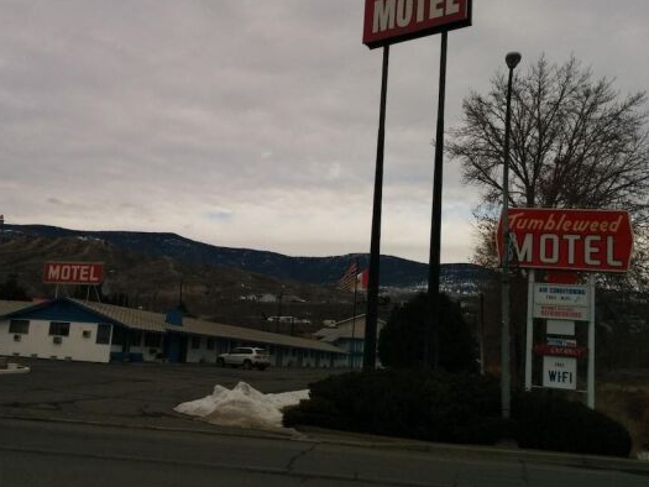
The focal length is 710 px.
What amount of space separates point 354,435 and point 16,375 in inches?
740

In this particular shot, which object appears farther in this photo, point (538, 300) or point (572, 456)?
point (538, 300)

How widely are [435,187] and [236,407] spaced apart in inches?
336

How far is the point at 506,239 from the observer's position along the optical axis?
1605cm

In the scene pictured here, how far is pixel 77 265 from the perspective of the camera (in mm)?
61759

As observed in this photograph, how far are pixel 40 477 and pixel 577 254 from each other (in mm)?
14748

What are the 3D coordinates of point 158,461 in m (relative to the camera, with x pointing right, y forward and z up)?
(-2.44, 10.36, -3.22)

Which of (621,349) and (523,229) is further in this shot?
(621,349)

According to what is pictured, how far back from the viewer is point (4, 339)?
51.3 metres

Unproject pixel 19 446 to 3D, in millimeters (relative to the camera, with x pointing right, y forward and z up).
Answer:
(-4851, 11091, -3232)

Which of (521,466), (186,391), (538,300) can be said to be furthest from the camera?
(186,391)

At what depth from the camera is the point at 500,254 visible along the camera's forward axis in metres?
18.7

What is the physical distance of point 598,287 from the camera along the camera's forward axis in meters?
33.6

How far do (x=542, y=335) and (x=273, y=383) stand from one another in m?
13.8

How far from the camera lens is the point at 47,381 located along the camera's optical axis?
26.1 meters

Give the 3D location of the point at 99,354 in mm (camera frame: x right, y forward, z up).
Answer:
(-15443, 48094, -7595)

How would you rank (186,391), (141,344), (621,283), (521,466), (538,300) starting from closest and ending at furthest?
(521,466) < (538,300) < (186,391) < (621,283) < (141,344)

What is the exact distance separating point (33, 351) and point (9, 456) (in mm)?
43986

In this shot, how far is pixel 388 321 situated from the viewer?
1921 inches

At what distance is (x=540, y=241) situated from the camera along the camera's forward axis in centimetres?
1919

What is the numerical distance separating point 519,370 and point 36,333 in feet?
110

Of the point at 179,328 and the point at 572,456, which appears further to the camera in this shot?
the point at 179,328

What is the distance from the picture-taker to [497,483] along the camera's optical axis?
1034 cm
